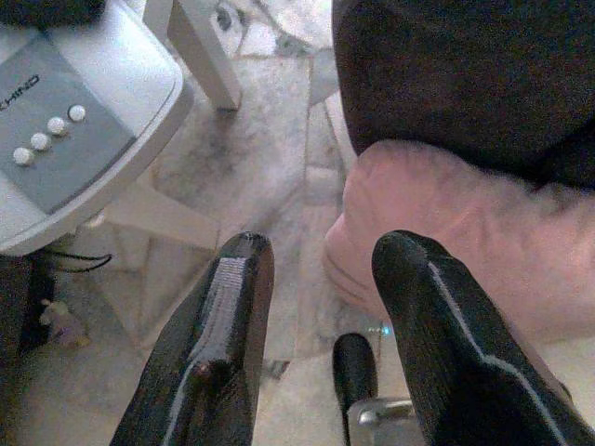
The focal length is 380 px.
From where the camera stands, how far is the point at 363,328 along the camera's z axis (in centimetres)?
63.9

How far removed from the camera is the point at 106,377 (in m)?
0.69

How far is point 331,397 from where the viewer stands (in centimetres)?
62.4

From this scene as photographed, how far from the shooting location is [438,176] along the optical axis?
0.37 m

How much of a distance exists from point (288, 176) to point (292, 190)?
0.094ft

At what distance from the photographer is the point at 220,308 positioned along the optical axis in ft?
0.21

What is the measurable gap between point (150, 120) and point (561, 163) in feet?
1.26

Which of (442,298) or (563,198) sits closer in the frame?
(442,298)

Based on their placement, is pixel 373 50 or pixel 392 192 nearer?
pixel 373 50

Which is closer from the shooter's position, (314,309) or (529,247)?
(529,247)

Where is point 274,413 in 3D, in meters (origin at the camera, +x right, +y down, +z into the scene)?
(-0.038, 0.317, 0.630)

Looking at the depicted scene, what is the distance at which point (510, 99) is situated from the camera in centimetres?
26.2

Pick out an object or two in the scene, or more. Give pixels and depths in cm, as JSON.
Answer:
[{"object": "grey button panel", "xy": [64, 121], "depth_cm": 31.0}]

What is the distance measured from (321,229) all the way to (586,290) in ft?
1.32

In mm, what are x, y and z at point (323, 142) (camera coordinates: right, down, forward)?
(50, -157, 718)

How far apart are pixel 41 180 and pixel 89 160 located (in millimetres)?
42

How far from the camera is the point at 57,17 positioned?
0.997ft

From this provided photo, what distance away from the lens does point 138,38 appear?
336 millimetres
